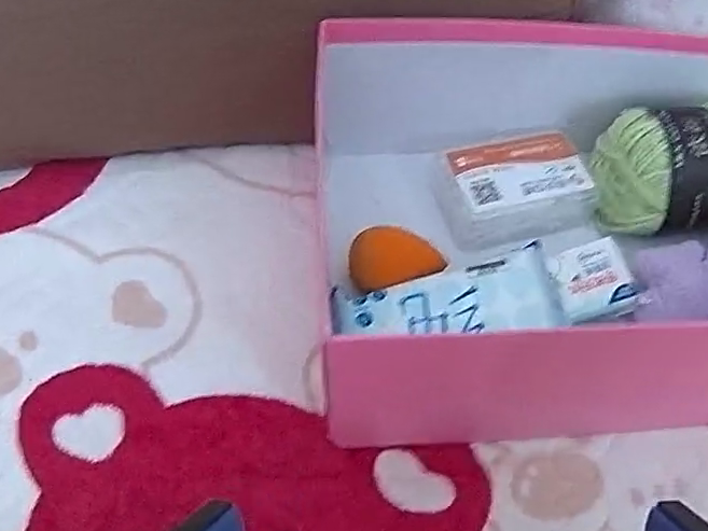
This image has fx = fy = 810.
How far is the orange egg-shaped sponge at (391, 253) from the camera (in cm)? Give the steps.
True span ≈ 4.6 cm
Edge pixels: (348, 267), (429, 242)
Span in the image = sqrt((429 - 348)^2 + (267 - 242)^2) = 85 px
Distance = focal length * true span / span in the image = 810 * 4.6 / 85 = 43.8 cm
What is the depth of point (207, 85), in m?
0.446
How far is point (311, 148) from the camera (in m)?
0.506
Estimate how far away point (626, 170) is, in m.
0.455
